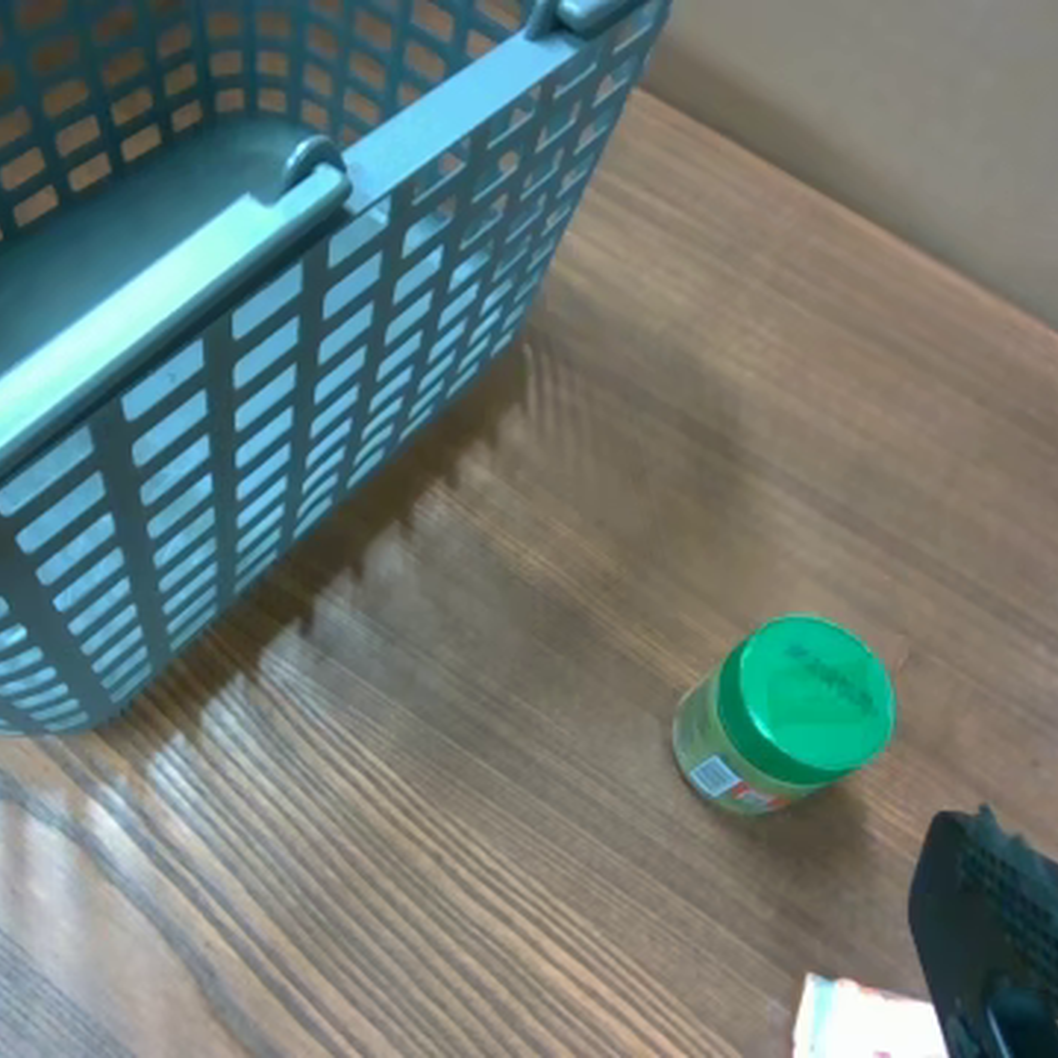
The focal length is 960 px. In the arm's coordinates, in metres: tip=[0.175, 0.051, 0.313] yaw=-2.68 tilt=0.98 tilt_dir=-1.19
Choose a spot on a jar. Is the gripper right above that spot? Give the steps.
Jar: pixel (786, 718)
Going straight down, the gripper lands at: (329, 1016)
Offset right in the picture ≈ 0.169 m
Offset up in the picture ≈ 0.104 m
Picture right, in the arm's axes = (cos(yaw), sin(yaw)) = (cos(-2.68), sin(-2.68)) = (-0.895, -0.445)
Picture up, in the arm's axes = (-sin(yaw), cos(yaw)) = (0.445, -0.895)
Move = offset right × picture right + offset up × picture up = 0.169 × (-0.895, -0.445) + 0.104 × (0.445, -0.895) = (-0.105, -0.168) m
New position = tip + move = (0.175, 0.051) + (-0.105, -0.168) = (0.070, -0.117) m
Length of the move = √((-0.105)² + (-0.168)²) = 0.198 m
Lined up (within 0.02 m)? 0.198 ≥ 0.02, so no
